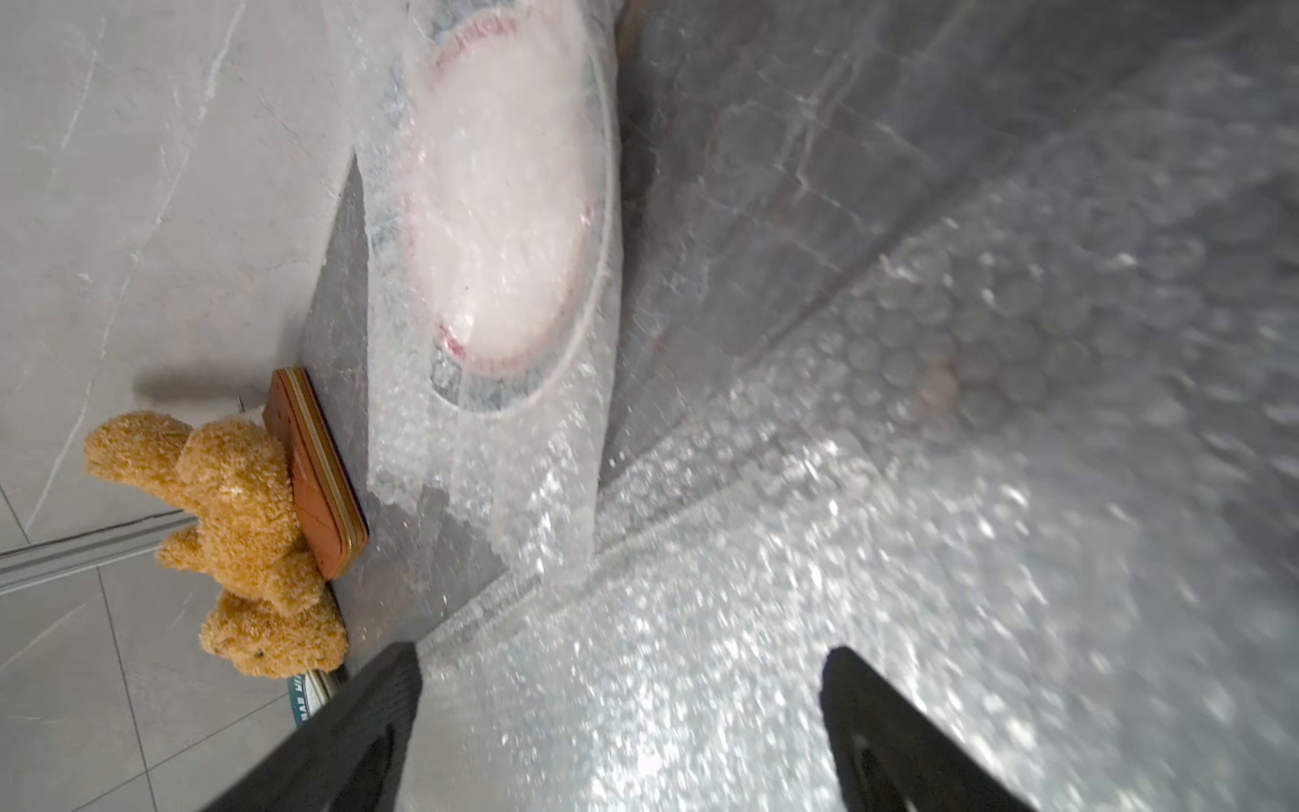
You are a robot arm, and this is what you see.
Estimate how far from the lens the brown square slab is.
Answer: 42.5 cm
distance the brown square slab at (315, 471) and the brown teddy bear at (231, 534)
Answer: 12.3 cm
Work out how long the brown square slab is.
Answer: 19.5 cm
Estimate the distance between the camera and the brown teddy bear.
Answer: 45.1 cm
